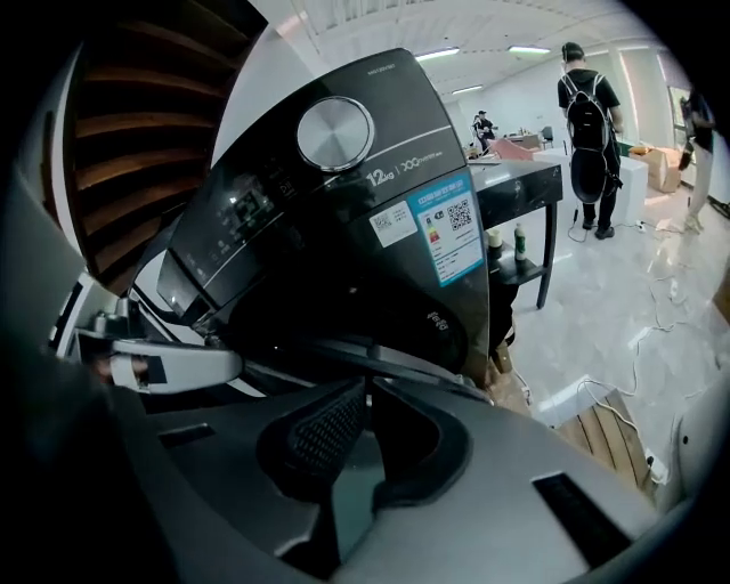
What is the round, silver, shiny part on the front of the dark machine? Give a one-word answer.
Knob
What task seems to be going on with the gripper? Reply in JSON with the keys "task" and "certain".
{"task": "reaching towards or working with a dark washing machine", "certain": false}
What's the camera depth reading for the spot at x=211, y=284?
From the lens, the spot at x=211, y=284 is about 20.2 cm away.
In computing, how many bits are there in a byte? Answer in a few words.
Eight bits
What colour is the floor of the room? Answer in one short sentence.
The floor is a shiny white or pale grey.
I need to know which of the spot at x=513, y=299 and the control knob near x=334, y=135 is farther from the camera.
Between the spot at x=513, y=299 and the control knob near x=334, y=135, the more distant from the lens is the spot at x=513, y=299.
